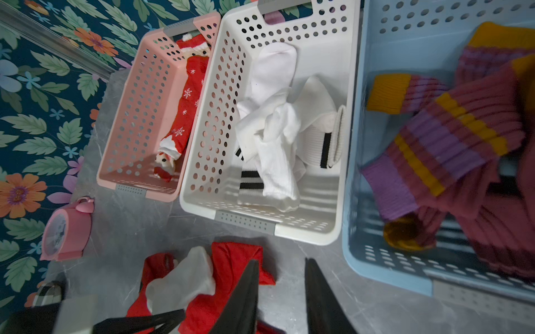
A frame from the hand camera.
Input: Camera view: the blue basket at x=376, y=260 left or right of the gripper?
Output: right
Input: Question for the scene: gripper goes 5 inches ahead in its facing direction — is the blue basket at x=376, y=260 still beyond it? Write 1 for yes and 0 for no.
Output: 0
